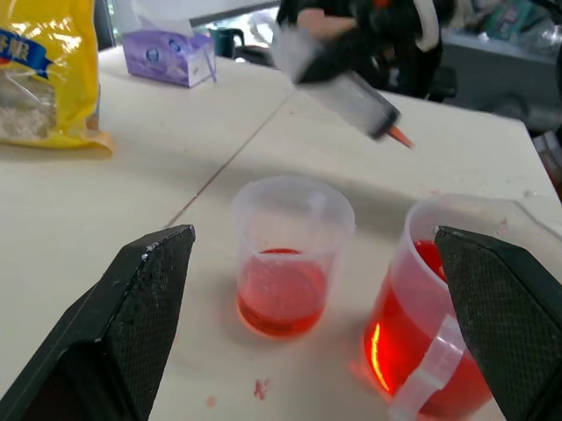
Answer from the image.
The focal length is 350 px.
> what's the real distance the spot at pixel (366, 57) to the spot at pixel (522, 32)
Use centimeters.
The actual distance between the spot at pixel (366, 57) and the spot at pixel (522, 32) is close to 136.8 cm.
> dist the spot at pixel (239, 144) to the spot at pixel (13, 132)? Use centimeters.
The spot at pixel (13, 132) lies at a distance from the spot at pixel (239, 144) of about 24.2 cm.
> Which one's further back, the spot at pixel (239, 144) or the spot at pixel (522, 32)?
Of the two, the spot at pixel (239, 144) and the spot at pixel (522, 32), the farther is the spot at pixel (522, 32).
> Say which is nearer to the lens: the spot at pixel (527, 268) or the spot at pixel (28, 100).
Looking at the spot at pixel (527, 268) and the spot at pixel (28, 100), what sits nearer the lens is the spot at pixel (527, 268).
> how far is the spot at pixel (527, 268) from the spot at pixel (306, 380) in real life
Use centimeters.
As the crow flies, the spot at pixel (306, 380) to the spot at pixel (527, 268) is 18.0 cm.
